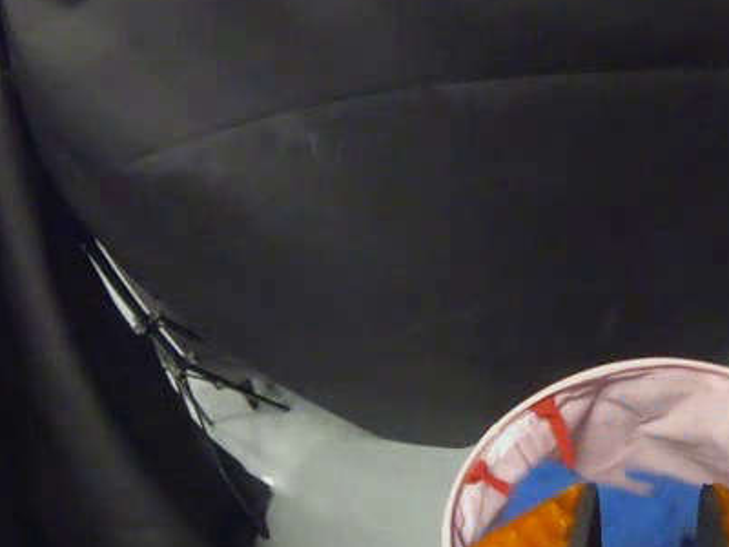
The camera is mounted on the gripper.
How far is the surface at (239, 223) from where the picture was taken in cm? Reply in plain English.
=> 60.6 cm or so.
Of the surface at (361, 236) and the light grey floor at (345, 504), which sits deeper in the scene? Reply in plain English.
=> The light grey floor at (345, 504) is further.
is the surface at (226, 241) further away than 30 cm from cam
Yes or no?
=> Yes
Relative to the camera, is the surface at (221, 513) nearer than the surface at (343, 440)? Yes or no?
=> Yes
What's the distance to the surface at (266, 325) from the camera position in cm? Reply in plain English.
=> I'd estimate 75.9 cm.
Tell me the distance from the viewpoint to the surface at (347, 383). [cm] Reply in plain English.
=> 87.8 cm.
